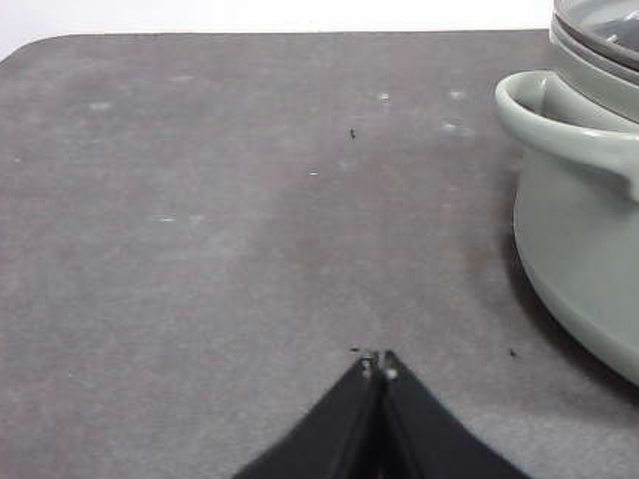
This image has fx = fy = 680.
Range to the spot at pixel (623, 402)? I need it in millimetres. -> 274 mm.
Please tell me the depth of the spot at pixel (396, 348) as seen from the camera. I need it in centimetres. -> 31.2 cm.
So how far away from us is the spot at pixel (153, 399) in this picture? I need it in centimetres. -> 29.5 cm.
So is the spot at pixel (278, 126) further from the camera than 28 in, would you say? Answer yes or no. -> No.
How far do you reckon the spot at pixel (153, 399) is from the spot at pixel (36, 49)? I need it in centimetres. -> 56.1 cm.
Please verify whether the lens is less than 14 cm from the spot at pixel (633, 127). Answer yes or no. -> No.
